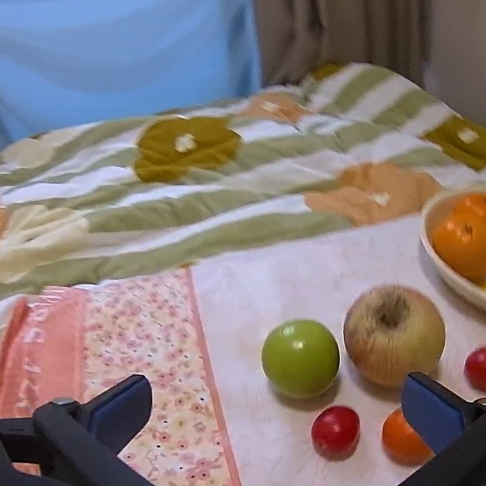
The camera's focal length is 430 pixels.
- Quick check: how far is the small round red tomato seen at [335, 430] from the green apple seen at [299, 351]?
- approx 5.8cm
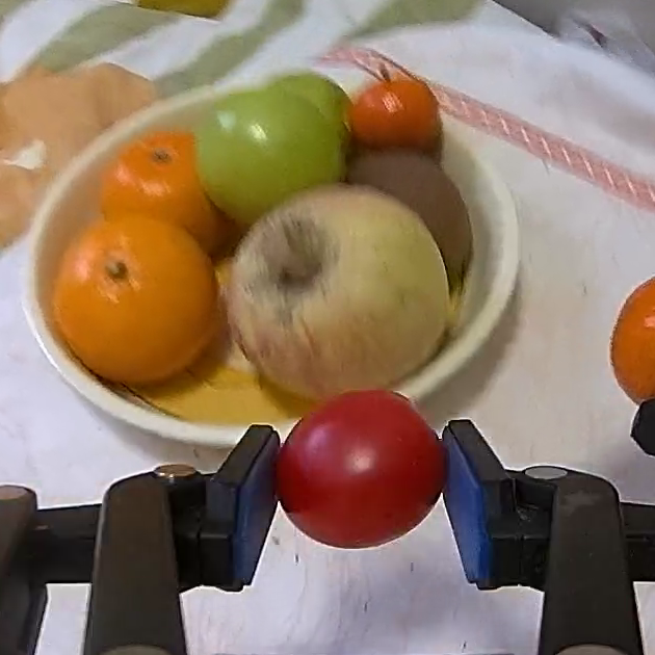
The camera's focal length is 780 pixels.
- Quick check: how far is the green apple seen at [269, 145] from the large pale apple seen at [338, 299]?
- approx 7.5cm
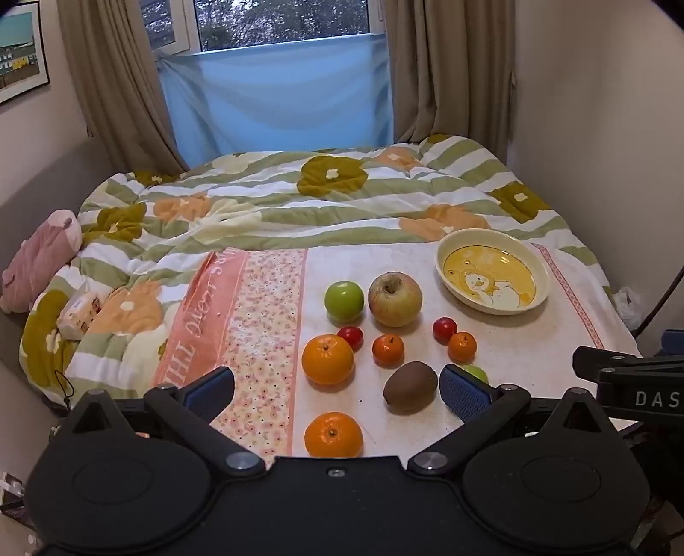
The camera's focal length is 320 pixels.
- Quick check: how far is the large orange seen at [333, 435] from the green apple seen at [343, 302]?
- approx 18.5cm
